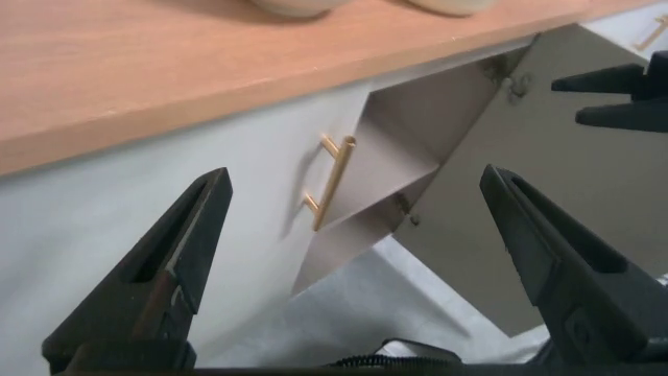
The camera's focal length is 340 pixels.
Work out how far the point at (577, 291) is from the camera's viewpoint. -> 86mm
Is it the point at (648, 147) or the point at (53, 28) that's closer to the camera? -> the point at (53, 28)
Distance of the point at (33, 119) from the lens? -> 123mm
the depth at the point at (34, 36)? -> 146mm
Camera distance of the point at (485, 280)? -> 829mm
What depth does the camera see the point at (418, 106) at? -> 763mm
